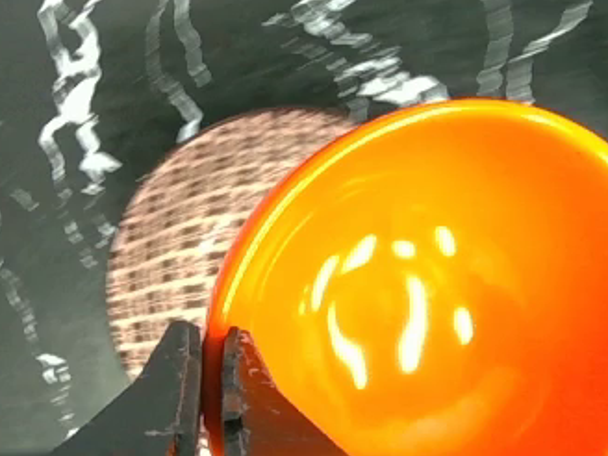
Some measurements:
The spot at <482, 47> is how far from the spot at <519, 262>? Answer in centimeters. 14.7 cm.
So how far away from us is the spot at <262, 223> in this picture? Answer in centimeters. 13.7 cm.
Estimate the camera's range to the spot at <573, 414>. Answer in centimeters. 17.7 cm.
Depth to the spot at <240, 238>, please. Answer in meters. 0.138 m.
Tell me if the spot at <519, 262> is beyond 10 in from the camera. No.
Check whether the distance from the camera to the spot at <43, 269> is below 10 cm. No.
